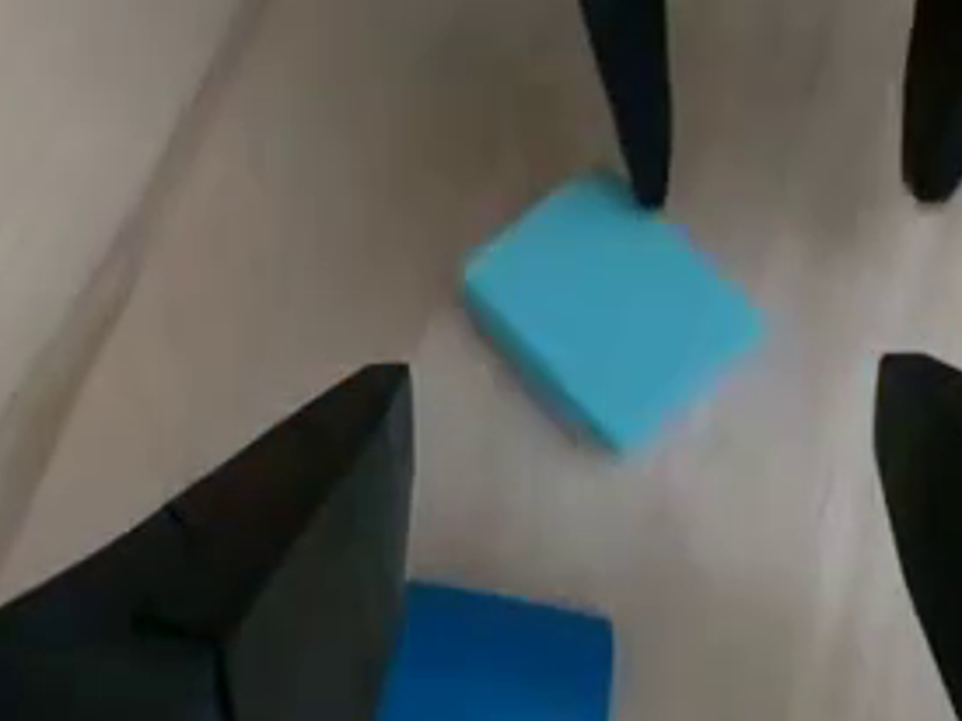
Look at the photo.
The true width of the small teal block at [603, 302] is 37 millimeters.
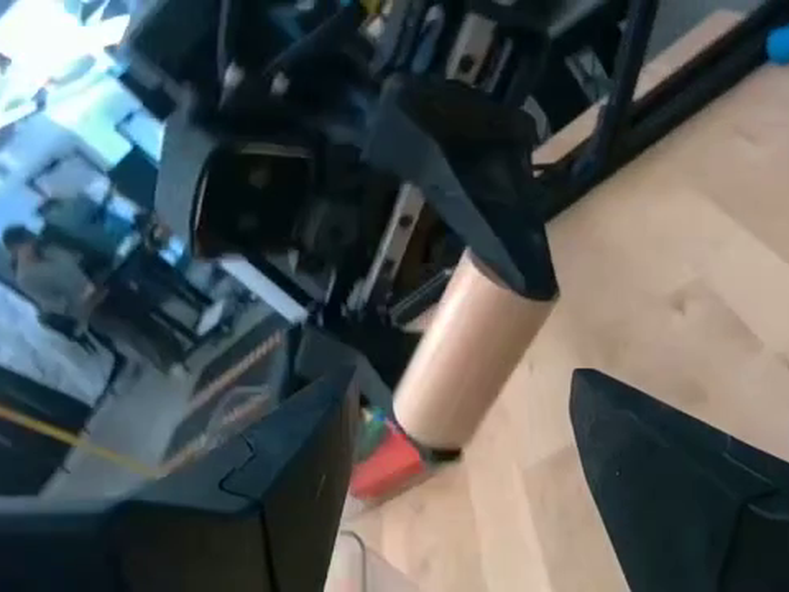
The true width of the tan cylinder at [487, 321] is 27 millimeters.
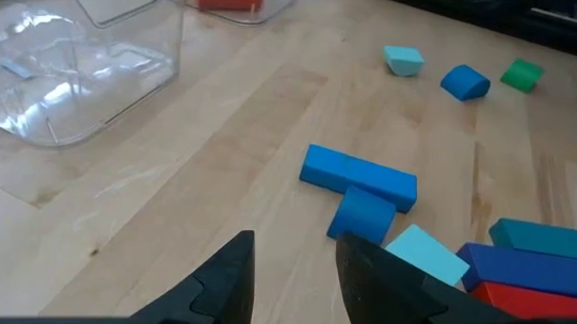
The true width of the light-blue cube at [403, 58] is 38 millimeters.
